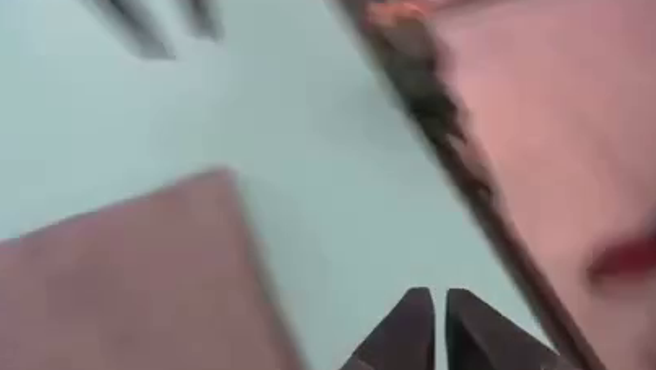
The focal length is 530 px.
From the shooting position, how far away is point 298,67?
1.357 feet

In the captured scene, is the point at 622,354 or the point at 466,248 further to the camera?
the point at 622,354

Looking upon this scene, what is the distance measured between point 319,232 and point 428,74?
5.49 inches

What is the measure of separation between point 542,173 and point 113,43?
1.139 m

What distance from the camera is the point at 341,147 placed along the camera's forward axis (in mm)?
367

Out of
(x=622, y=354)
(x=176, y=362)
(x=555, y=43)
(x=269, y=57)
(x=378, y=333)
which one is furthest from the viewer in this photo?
(x=555, y=43)

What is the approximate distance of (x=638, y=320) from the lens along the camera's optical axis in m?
1.078

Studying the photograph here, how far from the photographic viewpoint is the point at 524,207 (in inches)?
50.03

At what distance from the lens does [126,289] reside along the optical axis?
0.318 meters

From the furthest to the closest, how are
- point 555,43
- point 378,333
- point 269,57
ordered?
1. point 555,43
2. point 269,57
3. point 378,333

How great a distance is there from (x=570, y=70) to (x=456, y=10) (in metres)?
0.414

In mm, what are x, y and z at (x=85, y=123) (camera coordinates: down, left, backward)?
(-43, 170, -398)

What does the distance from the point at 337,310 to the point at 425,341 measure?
22.6cm

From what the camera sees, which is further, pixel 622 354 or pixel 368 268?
pixel 622 354

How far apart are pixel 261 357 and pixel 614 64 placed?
62.46 inches

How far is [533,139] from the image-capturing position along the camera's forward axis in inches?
54.57

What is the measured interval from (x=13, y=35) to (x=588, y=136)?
52.02 inches

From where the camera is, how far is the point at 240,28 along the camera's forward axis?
0.443 meters

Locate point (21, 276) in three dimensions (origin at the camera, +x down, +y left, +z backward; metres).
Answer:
(0.055, 0.179, -0.328)

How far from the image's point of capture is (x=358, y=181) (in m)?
0.349

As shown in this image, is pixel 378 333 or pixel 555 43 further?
pixel 555 43

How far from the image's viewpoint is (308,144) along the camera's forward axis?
0.371 meters

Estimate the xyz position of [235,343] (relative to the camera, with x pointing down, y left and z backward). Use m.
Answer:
(0.087, 0.050, -0.292)
